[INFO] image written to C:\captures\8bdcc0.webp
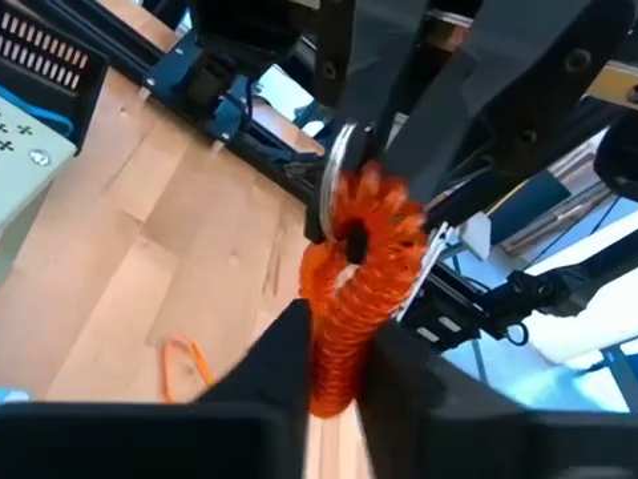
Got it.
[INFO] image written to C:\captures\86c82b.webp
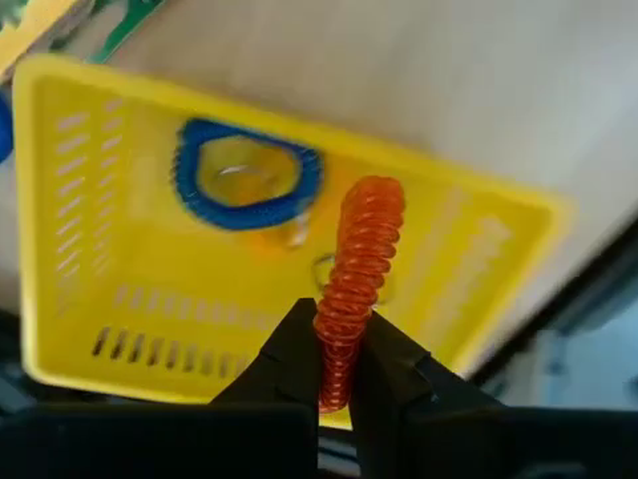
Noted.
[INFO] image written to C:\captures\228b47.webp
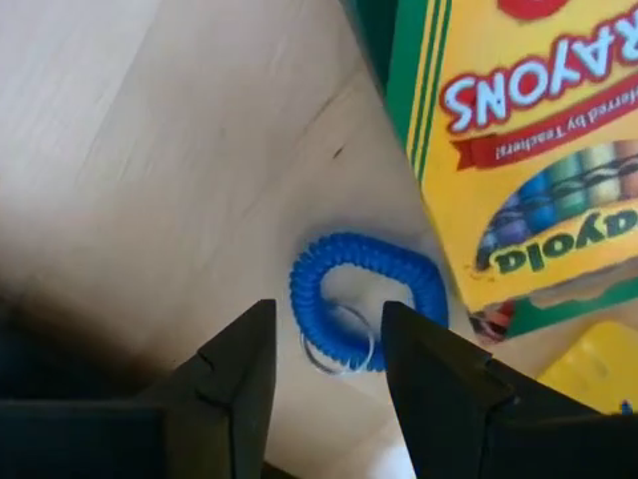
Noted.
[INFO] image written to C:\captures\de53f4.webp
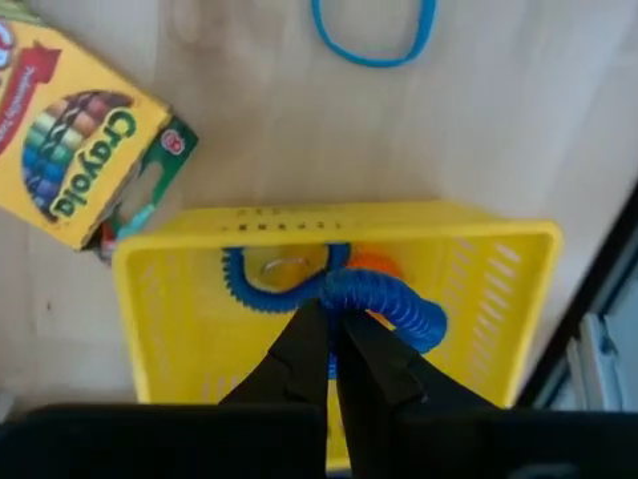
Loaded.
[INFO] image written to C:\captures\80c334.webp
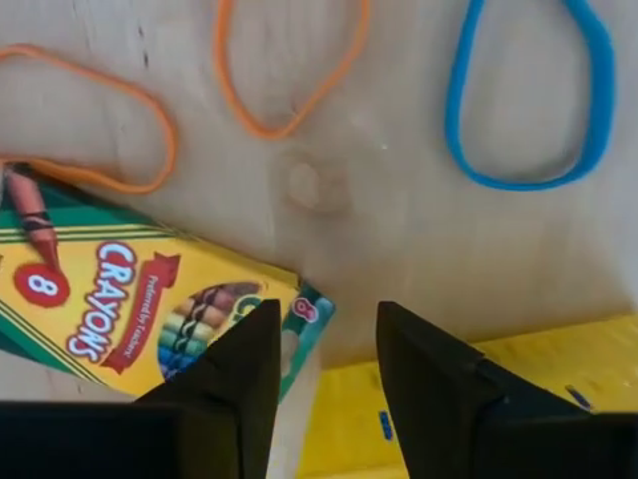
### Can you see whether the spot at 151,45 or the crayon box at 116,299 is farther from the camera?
My answer is the crayon box at 116,299.

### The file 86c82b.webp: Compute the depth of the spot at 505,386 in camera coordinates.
Depth: 247 millimeters.

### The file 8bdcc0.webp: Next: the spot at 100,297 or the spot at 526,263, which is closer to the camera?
The spot at 100,297, by the look of it.

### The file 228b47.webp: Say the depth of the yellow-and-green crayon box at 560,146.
Around 107 millimeters.

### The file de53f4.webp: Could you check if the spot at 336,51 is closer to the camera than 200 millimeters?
yes

